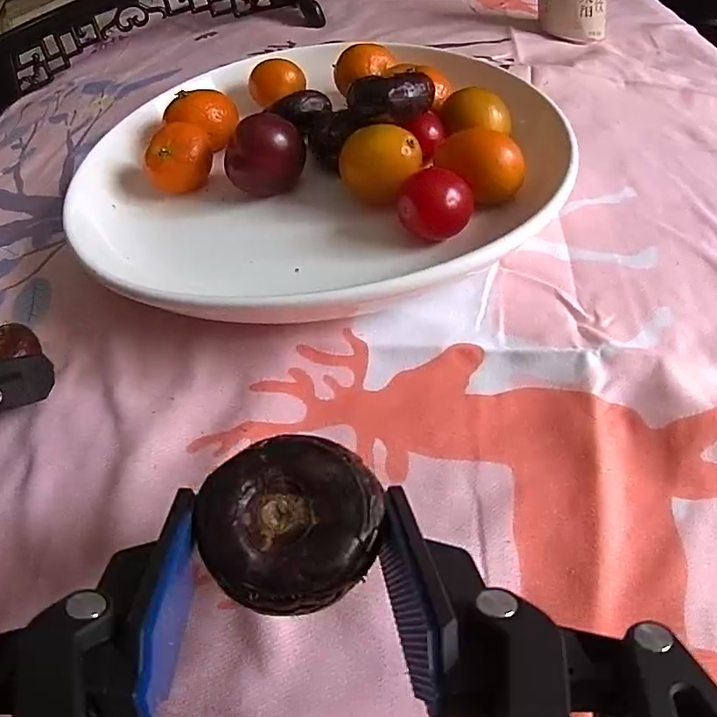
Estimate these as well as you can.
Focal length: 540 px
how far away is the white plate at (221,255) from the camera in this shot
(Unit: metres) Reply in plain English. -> Relative to the camera, the white plate at (221,255) sits at a depth of 0.237 m.
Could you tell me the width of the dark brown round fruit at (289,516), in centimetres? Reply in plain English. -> The real-world width of the dark brown round fruit at (289,516) is close to 3.9 cm.
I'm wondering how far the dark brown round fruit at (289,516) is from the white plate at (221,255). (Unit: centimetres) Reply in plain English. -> The Euclidean distance from the white plate at (221,255) to the dark brown round fruit at (289,516) measures 15.8 cm.
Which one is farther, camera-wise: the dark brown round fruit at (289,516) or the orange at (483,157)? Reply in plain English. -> Given the dark brown round fruit at (289,516) and the orange at (483,157), the farther one from the lens is the orange.
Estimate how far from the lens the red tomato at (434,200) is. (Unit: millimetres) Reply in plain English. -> The distance from the camera to the red tomato at (434,200) is 199 mm.
